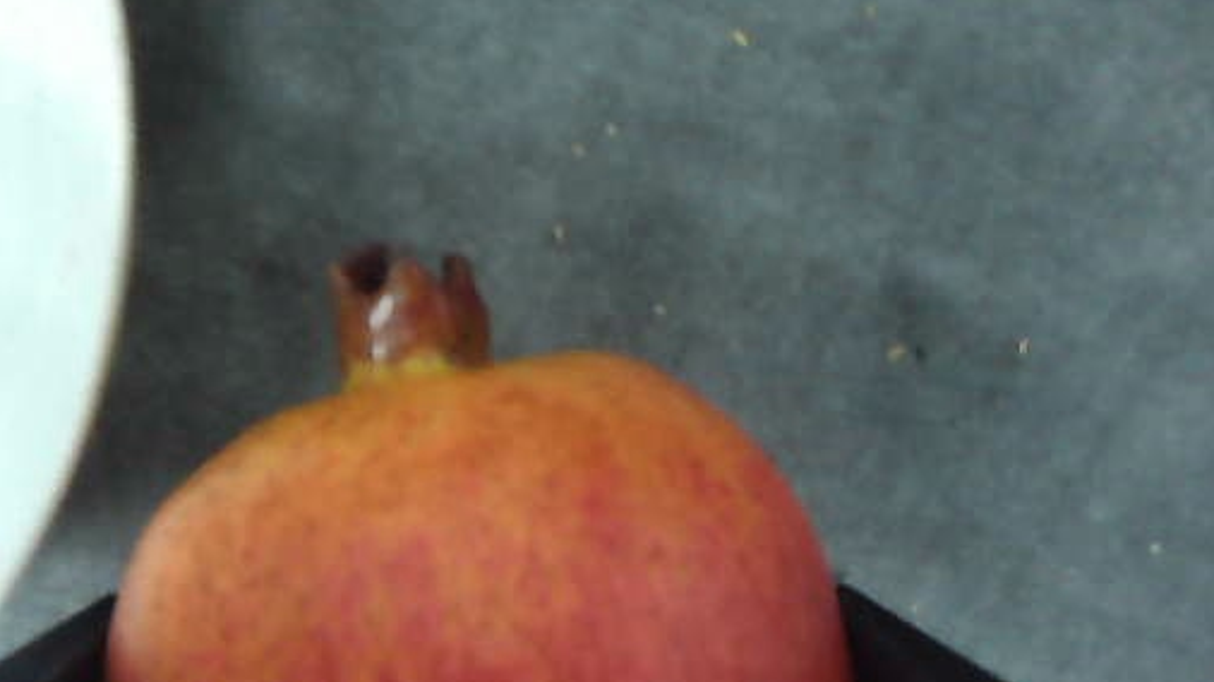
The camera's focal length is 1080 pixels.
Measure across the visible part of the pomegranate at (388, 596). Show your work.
Physical span ≈ 6.4 cm
Edge pixels: (118, 596), (836, 596)
Span in the image = 836 - 118 = 718 px
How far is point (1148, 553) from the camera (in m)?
0.145
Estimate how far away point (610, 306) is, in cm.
14.3
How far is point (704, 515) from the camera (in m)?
0.089
